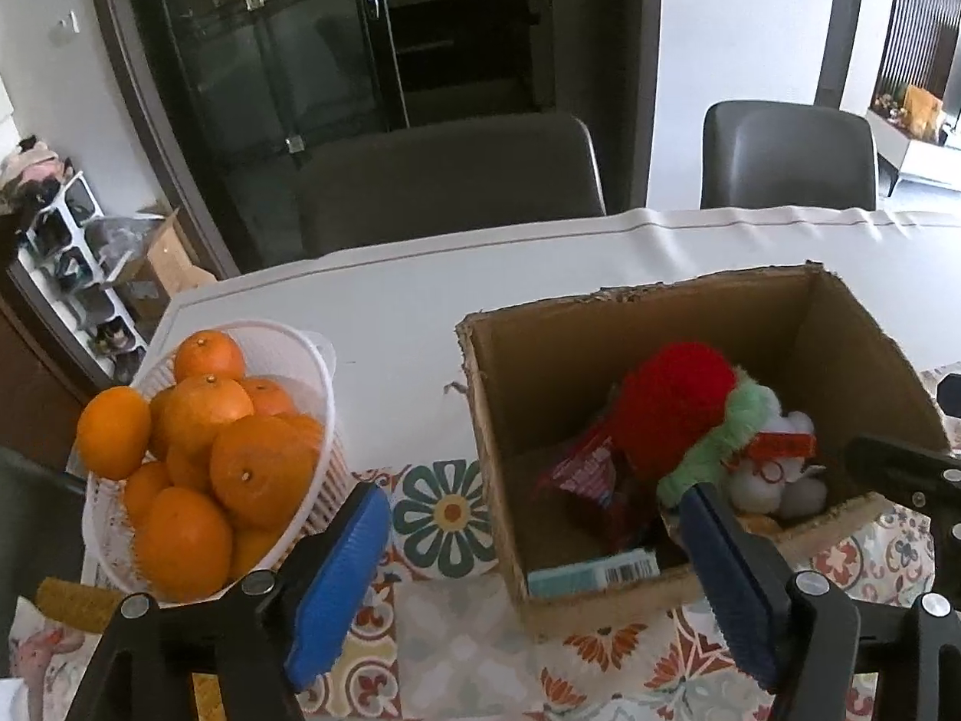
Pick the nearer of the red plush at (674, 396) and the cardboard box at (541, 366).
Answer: the red plush
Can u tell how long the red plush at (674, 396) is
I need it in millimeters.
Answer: 74 mm
